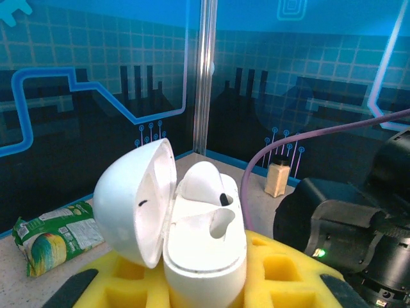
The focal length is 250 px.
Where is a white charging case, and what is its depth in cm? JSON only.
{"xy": [205, 250], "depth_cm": 5.6}
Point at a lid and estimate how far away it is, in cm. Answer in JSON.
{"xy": [138, 199], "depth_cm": 5.4}
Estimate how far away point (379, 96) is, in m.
0.598
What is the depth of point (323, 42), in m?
0.634
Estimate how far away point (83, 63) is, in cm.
53.4
